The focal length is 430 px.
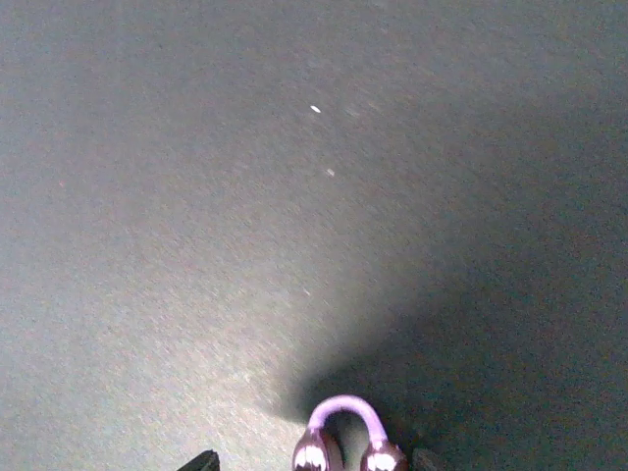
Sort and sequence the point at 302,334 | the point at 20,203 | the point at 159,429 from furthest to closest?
the point at 20,203 → the point at 159,429 → the point at 302,334

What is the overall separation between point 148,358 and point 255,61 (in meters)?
0.104

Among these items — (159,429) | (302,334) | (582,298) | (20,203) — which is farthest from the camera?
(20,203)

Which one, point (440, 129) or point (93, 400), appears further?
point (93, 400)

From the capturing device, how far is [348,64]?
0.114 meters

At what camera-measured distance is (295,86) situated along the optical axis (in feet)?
0.395

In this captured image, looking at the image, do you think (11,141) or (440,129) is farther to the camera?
(11,141)

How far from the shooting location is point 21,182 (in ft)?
0.551

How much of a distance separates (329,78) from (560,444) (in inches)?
4.20

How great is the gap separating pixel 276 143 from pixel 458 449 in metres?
0.095

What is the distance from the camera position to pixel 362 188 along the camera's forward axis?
11.4cm

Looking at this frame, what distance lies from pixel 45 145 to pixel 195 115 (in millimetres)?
72

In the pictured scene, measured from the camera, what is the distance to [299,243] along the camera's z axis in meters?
0.121

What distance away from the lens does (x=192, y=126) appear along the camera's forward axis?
13.5 cm

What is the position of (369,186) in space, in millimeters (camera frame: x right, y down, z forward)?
(15, -13, 113)

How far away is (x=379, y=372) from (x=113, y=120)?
4.80 inches

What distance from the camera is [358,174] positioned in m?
0.114

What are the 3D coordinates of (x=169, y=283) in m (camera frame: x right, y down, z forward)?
(-0.048, 0.016, 0.140)

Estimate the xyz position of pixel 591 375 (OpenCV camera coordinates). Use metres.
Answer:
(0.062, 0.031, 0.095)

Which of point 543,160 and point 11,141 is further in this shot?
point 11,141

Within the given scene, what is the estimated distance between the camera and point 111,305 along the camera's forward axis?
150mm

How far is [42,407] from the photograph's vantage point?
0.546 feet

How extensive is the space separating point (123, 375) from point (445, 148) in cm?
13.1
